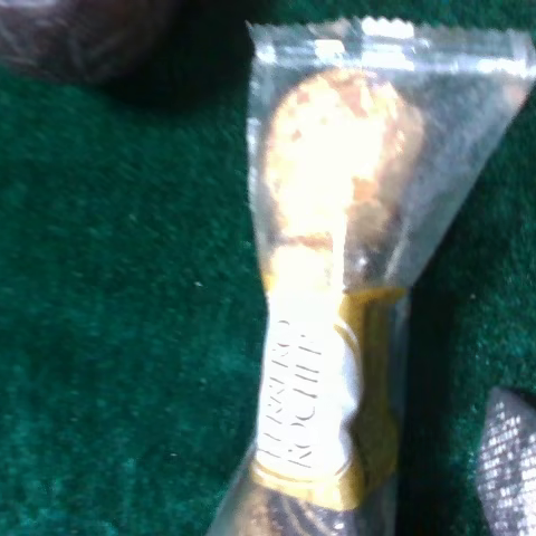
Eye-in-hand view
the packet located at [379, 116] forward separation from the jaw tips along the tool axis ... 0.011 meters
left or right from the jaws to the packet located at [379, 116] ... Right
